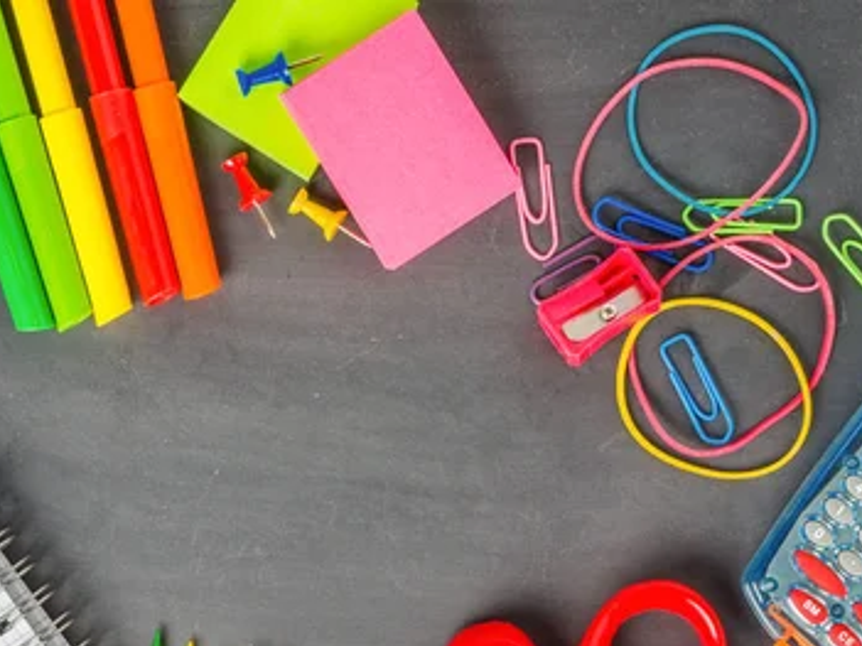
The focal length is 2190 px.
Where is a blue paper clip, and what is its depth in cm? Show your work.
Location: (647, 224)
Edge pixels: (595, 202), (710, 266)
Apparent size = sqrt((710 - 595)^2 + (266 - 202)^2) = 132 px
Actual size: about 3.2 cm
Distance from the camera = focal length * actual size / apparent size = 2190 * 3.2 / 132 = 53.1 cm
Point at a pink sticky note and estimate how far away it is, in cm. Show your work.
Location: (401, 141)
Edge pixels: (352, 50), (453, 232)
Apparent size = sqrt((453 - 352)^2 + (232 - 50)^2) = 208 px
Actual size: about 5.0 cm
Distance from the camera = focal length * actual size / apparent size = 2190 * 5.0 / 208 = 52.6 cm
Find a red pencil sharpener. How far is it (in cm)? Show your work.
Location: (593, 298)
Edge pixels: (543, 330), (644, 266)
Apparent size = sqrt((644 - 543)^2 + (330 - 266)^2) = 120 px
Actual size: about 2.8 cm
Distance from the camera = focal length * actual size / apparent size = 2190 * 2.8 / 120 = 51.1 cm
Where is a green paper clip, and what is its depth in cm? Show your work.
Location: (745, 224)
Edge pixels: (683, 217), (804, 217)
Apparent size = 804 - 683 = 121 px
Actual size: about 2.9 cm
Distance from the camera = focal length * actual size / apparent size = 2190 * 2.9 / 121 = 52.5 cm
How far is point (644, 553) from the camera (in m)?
0.535
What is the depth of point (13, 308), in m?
0.527
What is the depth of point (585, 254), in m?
0.533
